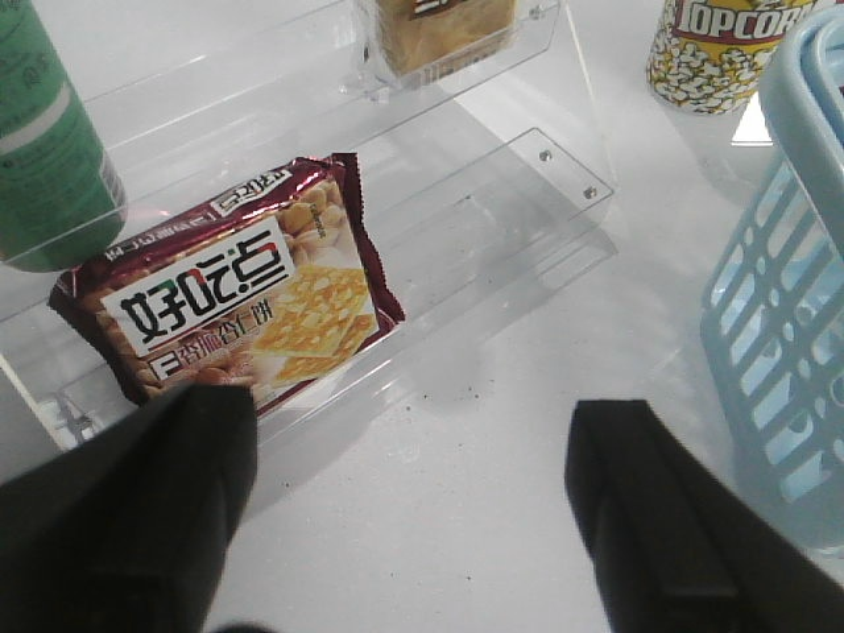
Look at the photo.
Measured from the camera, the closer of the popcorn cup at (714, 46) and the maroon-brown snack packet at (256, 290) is the maroon-brown snack packet.
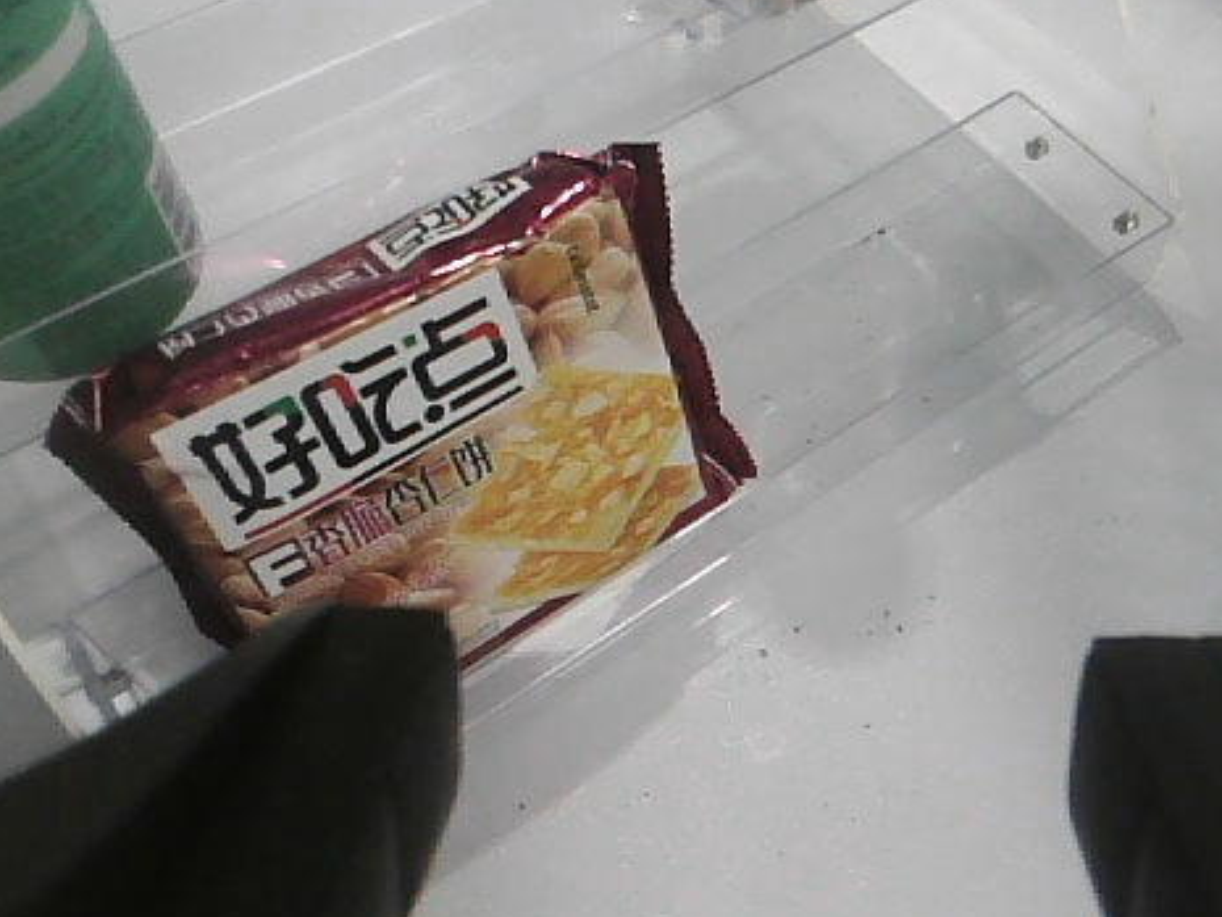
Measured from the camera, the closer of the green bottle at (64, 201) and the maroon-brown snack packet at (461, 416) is the green bottle.
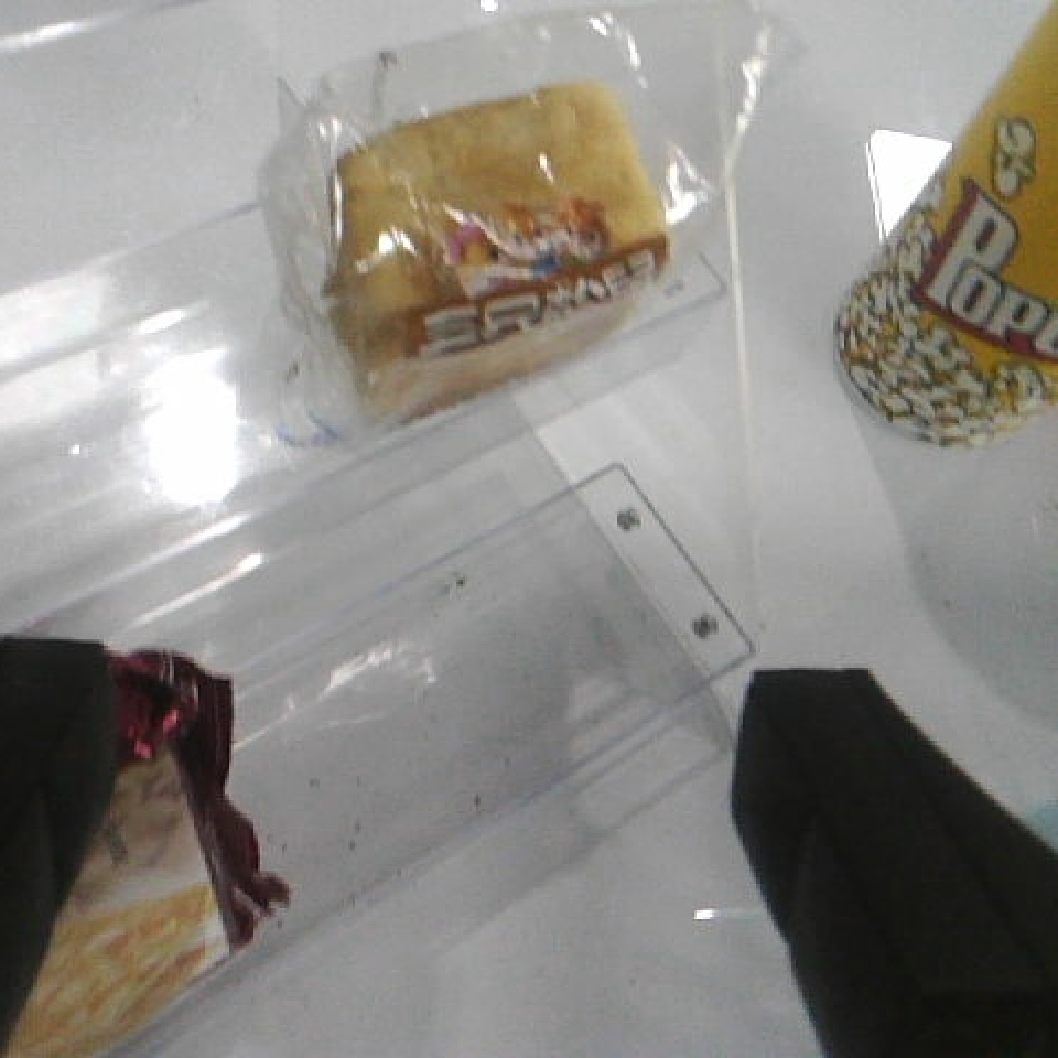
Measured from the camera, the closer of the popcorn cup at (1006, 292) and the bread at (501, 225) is the bread.
